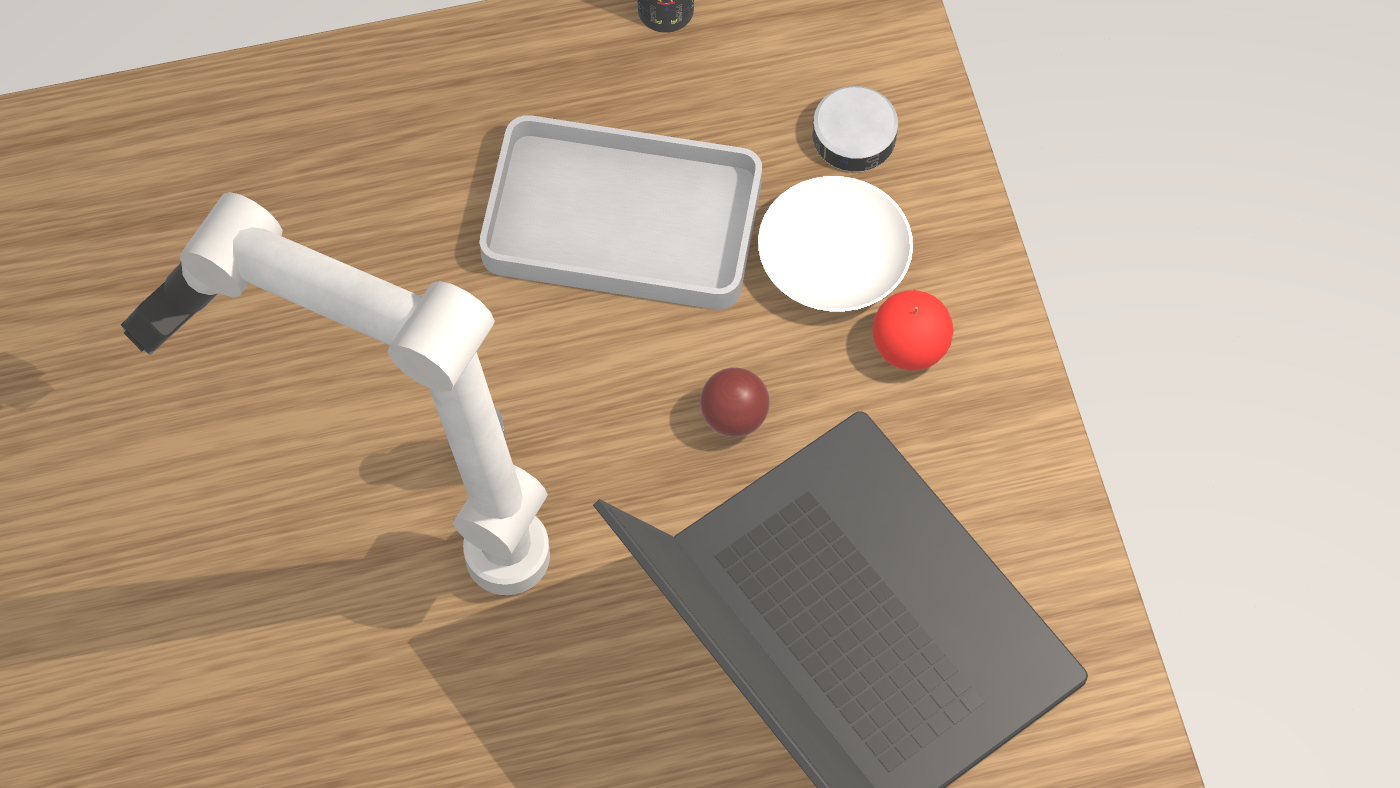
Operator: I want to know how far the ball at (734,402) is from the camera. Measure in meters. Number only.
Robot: 2.55
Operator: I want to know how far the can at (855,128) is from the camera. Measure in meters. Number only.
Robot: 2.71
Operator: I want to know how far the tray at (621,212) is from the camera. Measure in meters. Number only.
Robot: 2.71
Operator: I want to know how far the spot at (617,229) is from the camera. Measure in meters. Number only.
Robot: 2.70
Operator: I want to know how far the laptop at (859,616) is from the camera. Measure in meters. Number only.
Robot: 2.51
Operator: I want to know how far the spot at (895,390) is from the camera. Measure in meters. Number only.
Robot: 2.62
